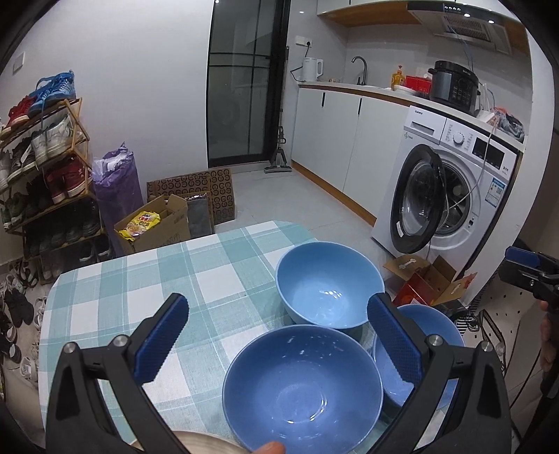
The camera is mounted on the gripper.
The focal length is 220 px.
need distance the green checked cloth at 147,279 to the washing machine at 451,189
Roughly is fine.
123 cm
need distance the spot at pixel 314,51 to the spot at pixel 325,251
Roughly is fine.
206 cm
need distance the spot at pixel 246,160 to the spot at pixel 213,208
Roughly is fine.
92 cm
